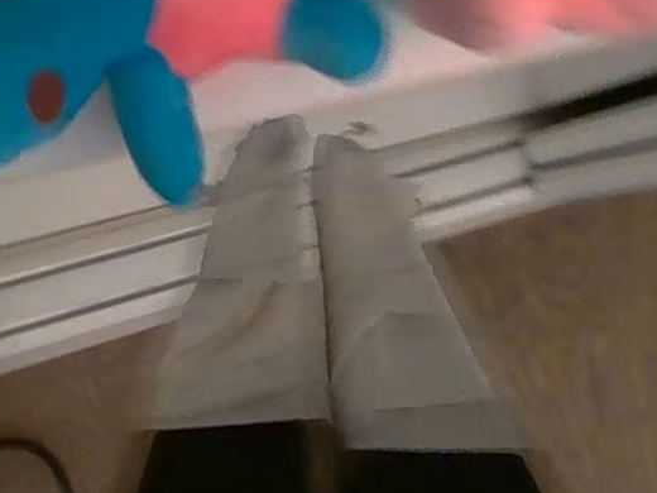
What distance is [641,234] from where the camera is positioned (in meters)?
1.093

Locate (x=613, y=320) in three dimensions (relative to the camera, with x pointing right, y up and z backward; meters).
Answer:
(0.339, -0.087, -1.056)

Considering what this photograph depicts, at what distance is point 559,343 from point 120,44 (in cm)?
87.0

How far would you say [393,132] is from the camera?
863mm

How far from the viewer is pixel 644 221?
109.7 cm

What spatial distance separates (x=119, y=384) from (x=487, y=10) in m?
0.623

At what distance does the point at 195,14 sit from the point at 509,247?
80.0 centimetres

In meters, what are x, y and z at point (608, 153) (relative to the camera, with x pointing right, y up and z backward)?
(0.256, 0.088, -0.799)

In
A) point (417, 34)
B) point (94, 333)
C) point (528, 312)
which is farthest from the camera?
point (528, 312)

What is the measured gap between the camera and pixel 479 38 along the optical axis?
0.882 ft

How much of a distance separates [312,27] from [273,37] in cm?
1.3

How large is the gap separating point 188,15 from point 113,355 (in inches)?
23.18

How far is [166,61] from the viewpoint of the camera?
0.802ft

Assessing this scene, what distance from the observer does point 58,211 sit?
2.297ft

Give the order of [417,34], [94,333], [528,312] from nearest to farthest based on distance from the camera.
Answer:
[417,34], [94,333], [528,312]

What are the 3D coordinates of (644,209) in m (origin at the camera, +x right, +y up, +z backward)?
(0.396, 0.050, -1.103)

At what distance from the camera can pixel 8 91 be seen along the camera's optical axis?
20.8 centimetres

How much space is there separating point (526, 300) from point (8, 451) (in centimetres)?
59.9

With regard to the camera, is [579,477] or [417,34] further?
[579,477]

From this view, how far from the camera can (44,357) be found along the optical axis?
27.33 inches

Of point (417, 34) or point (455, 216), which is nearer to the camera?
point (417, 34)

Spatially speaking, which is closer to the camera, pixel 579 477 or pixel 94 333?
pixel 94 333

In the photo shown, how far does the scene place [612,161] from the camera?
0.795m
